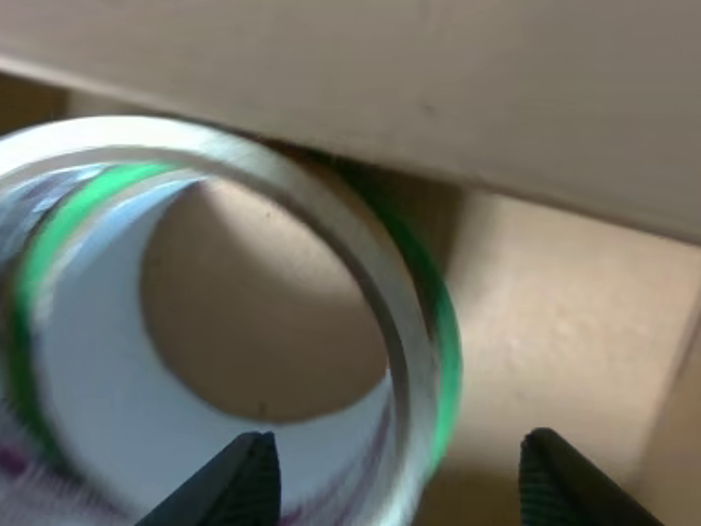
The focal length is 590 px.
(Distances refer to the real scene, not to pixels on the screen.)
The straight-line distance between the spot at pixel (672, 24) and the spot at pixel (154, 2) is 68 mm.
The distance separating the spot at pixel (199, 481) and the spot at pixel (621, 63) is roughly 76 mm.
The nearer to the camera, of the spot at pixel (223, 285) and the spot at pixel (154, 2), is the spot at pixel (154, 2).
